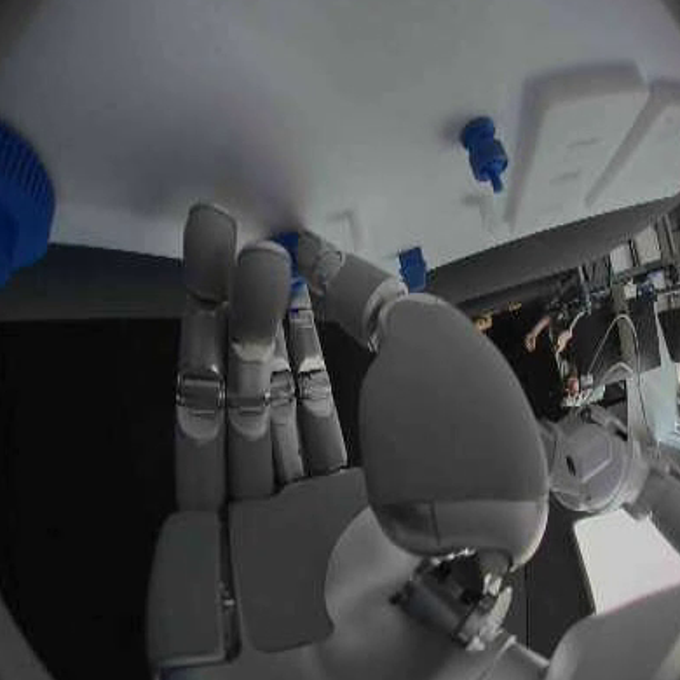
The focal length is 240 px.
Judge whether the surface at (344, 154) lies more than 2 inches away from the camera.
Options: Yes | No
Yes
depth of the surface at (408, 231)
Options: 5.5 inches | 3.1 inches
5.5 inches
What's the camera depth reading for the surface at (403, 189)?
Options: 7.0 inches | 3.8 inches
3.8 inches
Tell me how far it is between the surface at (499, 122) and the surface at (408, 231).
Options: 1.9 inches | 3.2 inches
3.2 inches
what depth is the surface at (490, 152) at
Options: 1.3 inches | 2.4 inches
2.4 inches
